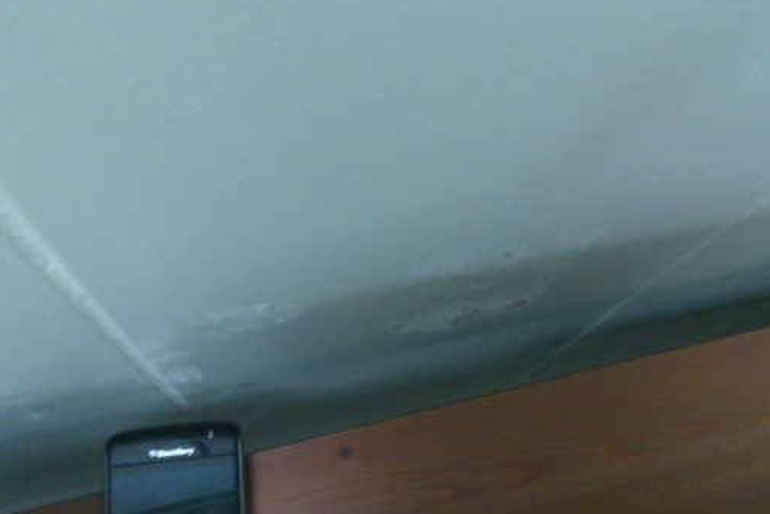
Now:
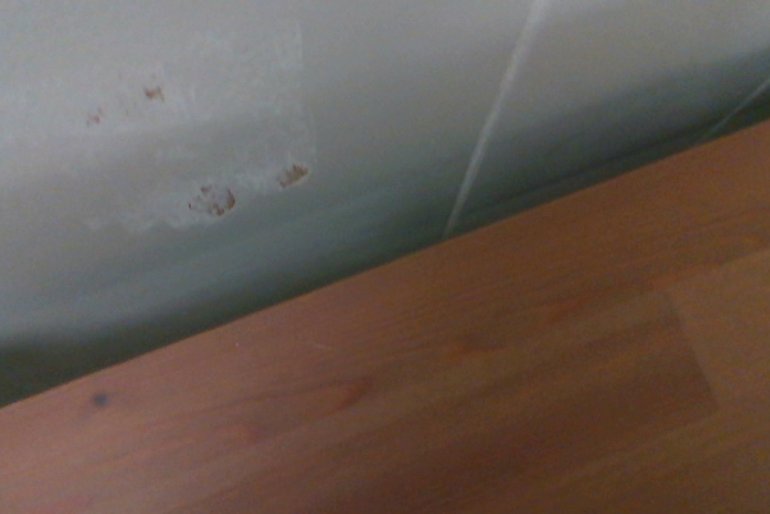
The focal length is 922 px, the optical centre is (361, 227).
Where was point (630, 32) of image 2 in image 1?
out of view
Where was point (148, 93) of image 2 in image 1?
[504, 256]
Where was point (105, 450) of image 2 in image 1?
[348, 491]
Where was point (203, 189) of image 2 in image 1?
[464, 309]
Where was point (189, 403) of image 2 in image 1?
[412, 464]
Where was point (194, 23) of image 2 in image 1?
[566, 224]
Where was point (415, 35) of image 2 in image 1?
[659, 234]
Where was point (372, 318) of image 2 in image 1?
[551, 418]
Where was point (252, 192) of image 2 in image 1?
[483, 313]
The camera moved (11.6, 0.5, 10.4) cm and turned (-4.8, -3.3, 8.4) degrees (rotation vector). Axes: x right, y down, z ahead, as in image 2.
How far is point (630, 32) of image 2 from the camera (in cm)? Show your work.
Match in image 1: out of view, so can't triangulate
Depth by eye: about 30.0 cm
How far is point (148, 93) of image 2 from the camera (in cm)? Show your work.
Match in image 1: (504, 256)
Lens distortion: small
Corrected for the turn = (504, 256) rotated by (4.8, 3.3, -8.4) degrees = (556, 153)
Shift in x = 556 - 148 = 408 px
Pixels from centre = 556 - 361 = 195 px
Depth = (focal length * move right - pixels from centre * move ahead) / shift = (922 * 11.6 - 195 * 10.4) / 408 = (10695.2 - 2028) / 408 = 8667.2 / 408 = 21.2 cm
